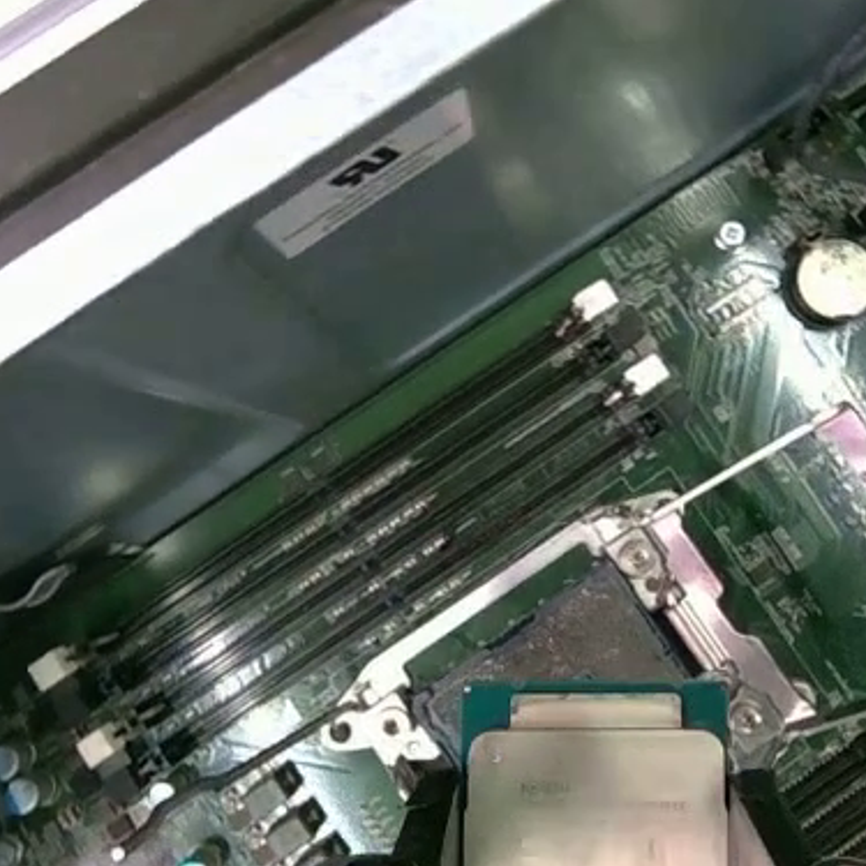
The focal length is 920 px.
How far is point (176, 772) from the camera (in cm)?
21.8
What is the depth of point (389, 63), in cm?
7.6
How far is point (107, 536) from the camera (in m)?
0.206
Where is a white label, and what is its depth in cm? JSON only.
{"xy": [435, 132], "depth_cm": 11.6}
